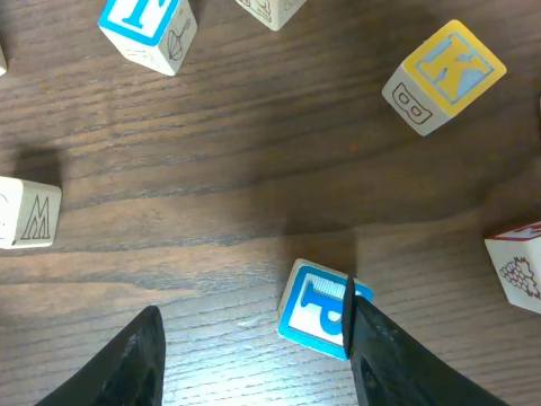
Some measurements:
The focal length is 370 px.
Lining up with the cube at [6, 212] — what's the left/right and up/down move for the gripper, in centimetres? No need to be exact. Answer in a sentence.
For a straight-on approach to the cube at [6, 212], shift the end effector 10 centimeters to the left and 0 centimeters up.
How big is the sideways gap from the hand to the block at [451, 69], and which way, in centimetres? No need to be exact. Answer in a sentence.
In the left-right direction, the block at [451, 69] is displaced from the claw by 8 centimeters to the right.
Along the approach axis, how far is the cube at [6, 212] ahead of the jaws, in centimetres? No need to be exact. Answer in a sentence.
The gripper's remaining advance to be level with the cube at [6, 212] is 7 centimeters.
Along the gripper's pointing direction, would the block at [451, 69] lie beyond a 10 centimeters advance? Return a boolean.
False
